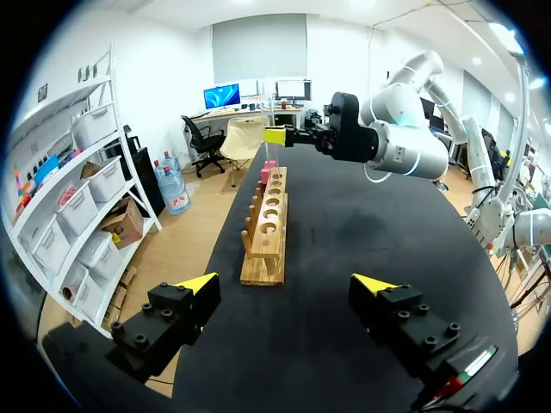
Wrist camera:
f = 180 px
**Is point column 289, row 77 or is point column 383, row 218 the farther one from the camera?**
point column 289, row 77

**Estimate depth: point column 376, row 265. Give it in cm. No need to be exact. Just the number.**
29

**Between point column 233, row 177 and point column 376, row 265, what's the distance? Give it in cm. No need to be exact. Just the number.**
208

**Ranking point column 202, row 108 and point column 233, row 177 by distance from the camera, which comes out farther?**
point column 202, row 108

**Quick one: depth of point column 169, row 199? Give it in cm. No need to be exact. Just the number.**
151

